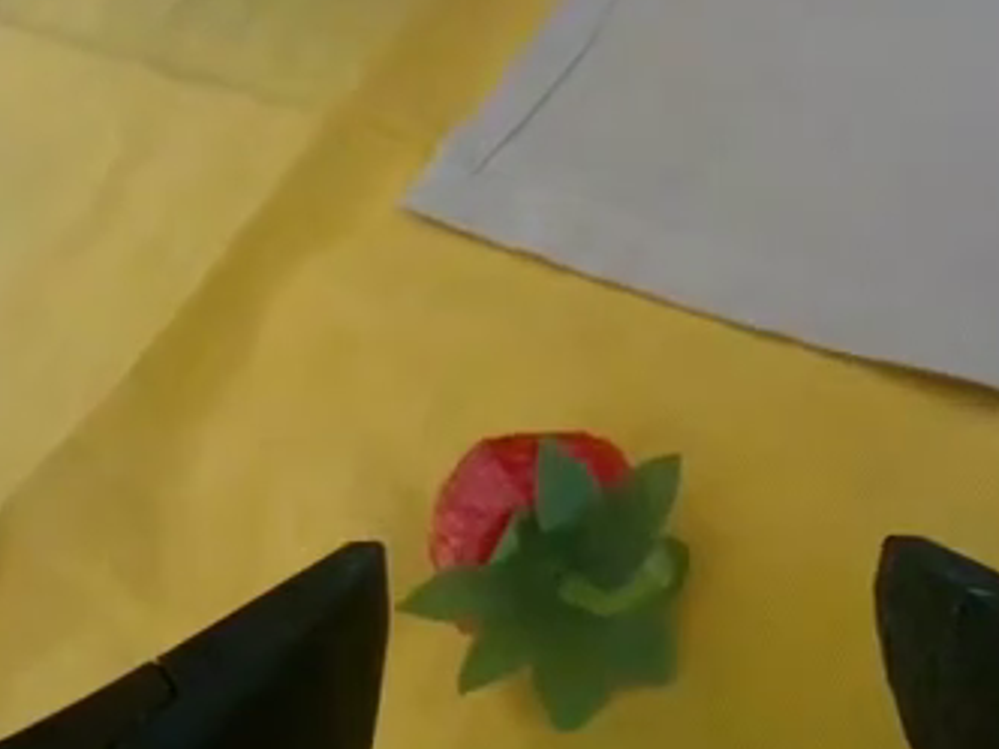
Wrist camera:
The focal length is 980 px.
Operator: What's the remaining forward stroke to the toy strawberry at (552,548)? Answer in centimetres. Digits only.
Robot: 1.4
